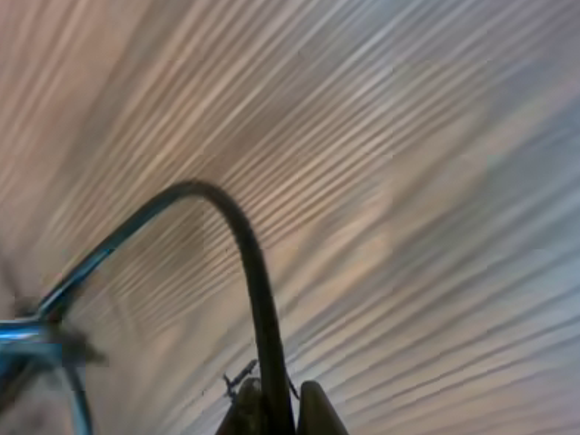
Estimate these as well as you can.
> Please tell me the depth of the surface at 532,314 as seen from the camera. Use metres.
Roughly 0.151 metres.
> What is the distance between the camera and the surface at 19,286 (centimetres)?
Its depth is about 28.9 centimetres.
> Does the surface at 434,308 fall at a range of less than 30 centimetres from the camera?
yes
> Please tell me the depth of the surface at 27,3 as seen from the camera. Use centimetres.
18.0 centimetres.
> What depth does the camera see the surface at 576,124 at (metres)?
About 0.120 metres.
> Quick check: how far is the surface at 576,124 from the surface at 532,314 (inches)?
I'd say 2.5 inches.
